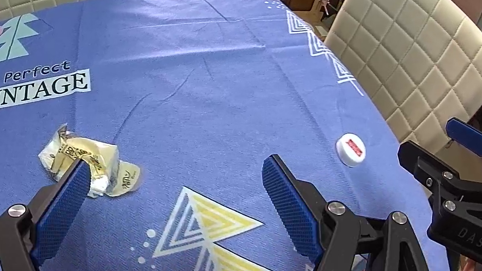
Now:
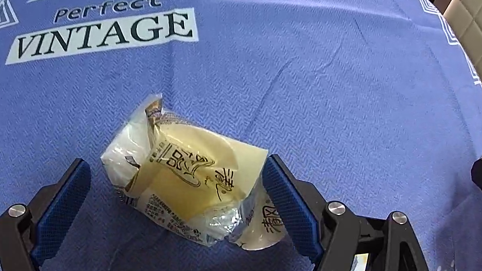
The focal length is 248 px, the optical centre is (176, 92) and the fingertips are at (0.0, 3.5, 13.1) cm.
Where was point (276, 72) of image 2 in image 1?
[135, 104]
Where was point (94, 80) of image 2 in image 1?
[33, 119]
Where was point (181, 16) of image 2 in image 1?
[81, 75]
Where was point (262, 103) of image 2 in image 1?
[124, 123]
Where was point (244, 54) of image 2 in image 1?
[117, 95]
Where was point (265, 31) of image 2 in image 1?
[131, 79]
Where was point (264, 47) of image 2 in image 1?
[129, 89]
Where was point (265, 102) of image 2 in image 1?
[126, 123]
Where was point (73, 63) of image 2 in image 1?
[20, 109]
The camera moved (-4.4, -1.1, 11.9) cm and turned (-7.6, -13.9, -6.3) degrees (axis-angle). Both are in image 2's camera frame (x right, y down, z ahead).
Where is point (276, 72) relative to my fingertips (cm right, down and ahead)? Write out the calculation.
Same point in image 1: (135, 104)
Lens distortion: too large to triangulate
Depth ≈ 15.3 cm
Right of the camera ≈ 6.6 cm
Down from the camera ≈ -1.3 cm
From the fingertips = (right, down, depth) − fingertips = (6.6, -1.3, 15.3) − (0.0, 3.5, 13.1) = (6.6, -4.8, 2.2) cm
Between the fingers? no
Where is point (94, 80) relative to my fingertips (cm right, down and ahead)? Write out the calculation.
Same point in image 1: (33, 119)
Lens distortion: too large to triangulate
Depth ≈ 16.1 cm
Right of the camera ≈ -5.5 cm
Down from the camera ≈ -0.8 cm
From the fingertips = (right, down, depth) − fingertips = (-5.5, -0.8, 16.1) − (0.0, 3.5, 13.1) = (-5.5, -4.3, 3.0) cm
Between the fingers? no
